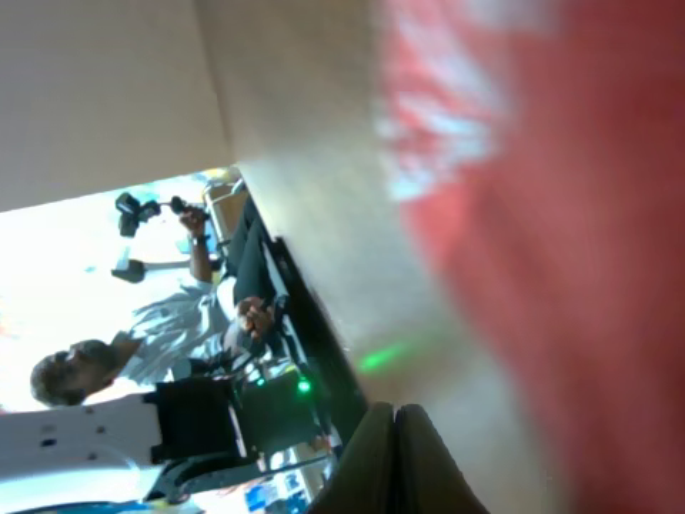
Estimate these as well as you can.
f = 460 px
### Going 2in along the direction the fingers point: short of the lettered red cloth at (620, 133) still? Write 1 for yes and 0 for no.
0

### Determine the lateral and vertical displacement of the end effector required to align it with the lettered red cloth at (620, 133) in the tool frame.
right 45mm, then up 55mm

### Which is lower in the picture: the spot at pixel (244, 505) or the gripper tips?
the spot at pixel (244, 505)

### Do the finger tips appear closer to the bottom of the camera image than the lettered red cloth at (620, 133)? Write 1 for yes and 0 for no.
1

